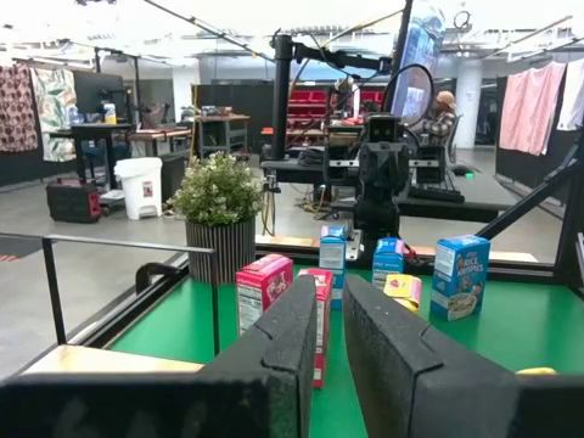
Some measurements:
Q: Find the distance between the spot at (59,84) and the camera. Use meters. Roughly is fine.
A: 5.6
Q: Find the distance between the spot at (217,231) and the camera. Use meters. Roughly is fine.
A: 0.7
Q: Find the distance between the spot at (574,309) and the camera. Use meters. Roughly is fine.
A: 0.6
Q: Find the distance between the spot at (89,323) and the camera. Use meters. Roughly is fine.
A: 2.2
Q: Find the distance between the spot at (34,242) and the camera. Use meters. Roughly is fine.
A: 3.4
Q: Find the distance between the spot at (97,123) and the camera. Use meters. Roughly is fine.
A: 4.1
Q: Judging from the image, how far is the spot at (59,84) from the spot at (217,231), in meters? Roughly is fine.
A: 6.2
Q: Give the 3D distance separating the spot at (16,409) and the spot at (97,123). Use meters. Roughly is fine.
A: 4.6
